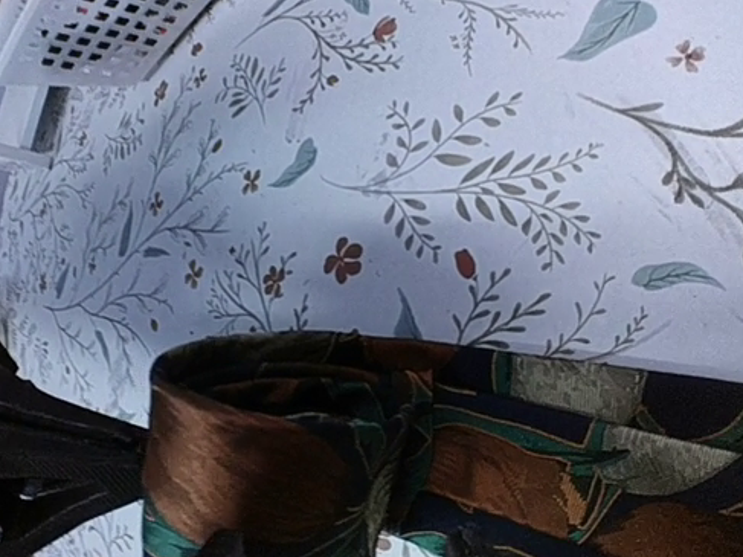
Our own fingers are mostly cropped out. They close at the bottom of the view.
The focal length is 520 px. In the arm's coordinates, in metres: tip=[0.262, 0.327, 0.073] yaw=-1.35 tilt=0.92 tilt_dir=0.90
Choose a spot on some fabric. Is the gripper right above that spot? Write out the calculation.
Fabric: at (669, 524)
Going straight down, the gripper lands at: (467, 502)
Offset right in the picture ≈ 0.055 m
Offset up in the picture ≈ -0.005 m
Picture right, in the arm's axes = (cos(yaw), sin(yaw)) = (cos(-1.35), sin(-1.35)) = (0.219, -0.976)
Picture up, in the arm's axes = (-sin(yaw), cos(yaw)) = (0.976, 0.219)
Move = offset right × picture right + offset up × picture up = 0.055 × (0.219, -0.976) + (-0.005) × (0.976, 0.219) = (0.007, -0.055) m
Target = tip + move = (0.262, 0.327) + (0.007, -0.055) = (0.269, 0.272) m
Distance to move = √(0.007² + (-0.055)²) = 0.055 m
Lined up (within 0.02 m)? 0.055 ≥ 0.02, so no
